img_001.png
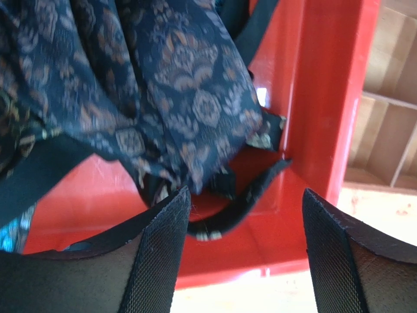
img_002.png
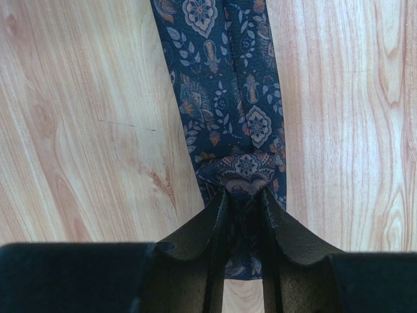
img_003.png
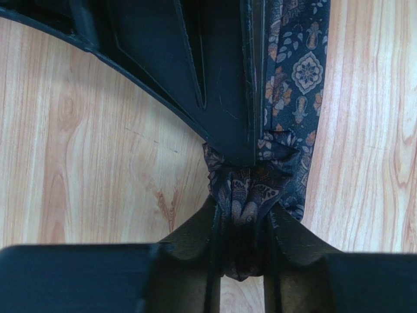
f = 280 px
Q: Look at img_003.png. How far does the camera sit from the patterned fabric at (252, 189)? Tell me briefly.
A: About 12.0 centimetres from the camera.
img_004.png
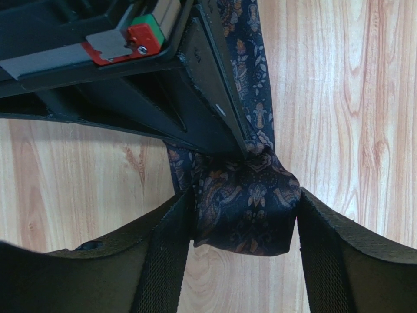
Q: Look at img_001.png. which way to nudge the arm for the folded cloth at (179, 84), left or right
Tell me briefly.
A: Left, no doubt.
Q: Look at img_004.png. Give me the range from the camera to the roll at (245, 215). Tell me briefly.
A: The roll at (245, 215) sits about 12.8 centimetres away.
